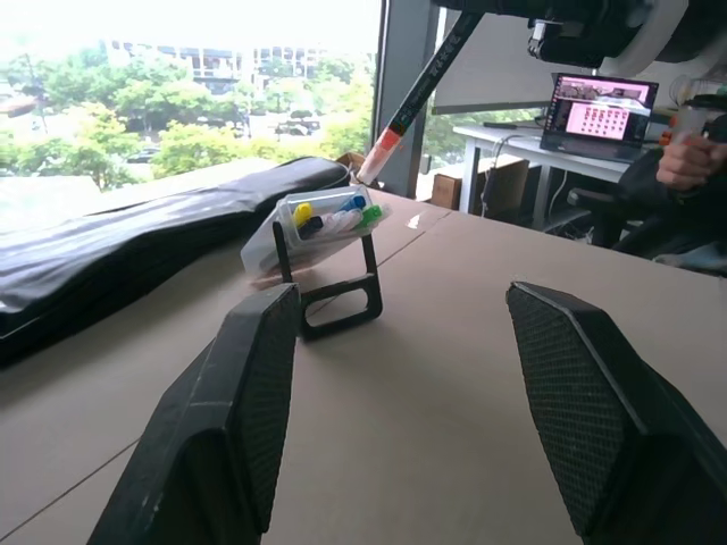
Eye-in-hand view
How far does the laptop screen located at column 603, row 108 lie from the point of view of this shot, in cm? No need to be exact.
129 cm
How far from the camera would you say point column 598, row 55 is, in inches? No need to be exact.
7 in
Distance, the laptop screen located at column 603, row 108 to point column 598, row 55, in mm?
1325 mm
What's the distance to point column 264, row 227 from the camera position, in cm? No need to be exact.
35 cm
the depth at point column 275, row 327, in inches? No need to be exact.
3 in
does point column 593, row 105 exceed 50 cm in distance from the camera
yes
